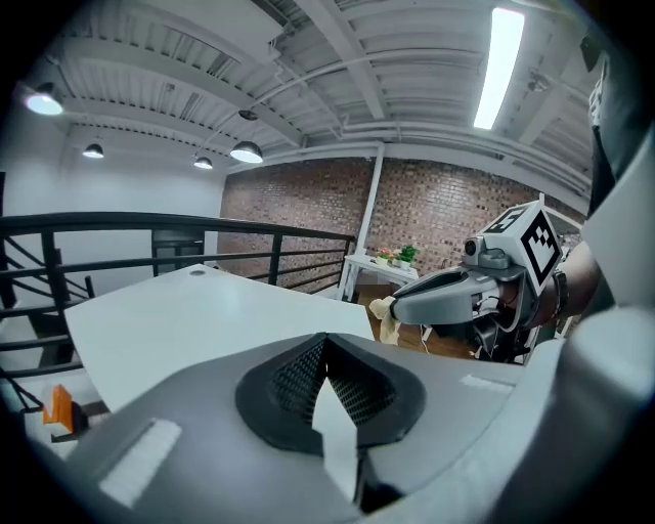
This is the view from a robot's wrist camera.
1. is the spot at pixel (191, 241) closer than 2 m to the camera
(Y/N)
N.
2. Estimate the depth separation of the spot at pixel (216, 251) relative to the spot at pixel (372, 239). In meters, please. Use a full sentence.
Subtracting the depth of the spot at pixel (372, 239) from that of the spot at pixel (216, 251) gives 2.57 m.
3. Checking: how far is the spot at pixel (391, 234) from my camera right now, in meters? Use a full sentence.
The z-distance from the camera to the spot at pixel (391, 234) is 2.26 m.
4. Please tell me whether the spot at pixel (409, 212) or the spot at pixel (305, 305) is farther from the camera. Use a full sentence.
Ranking the spot at pixel (409, 212) and the spot at pixel (305, 305) by depth, the farther comes out as the spot at pixel (409, 212).
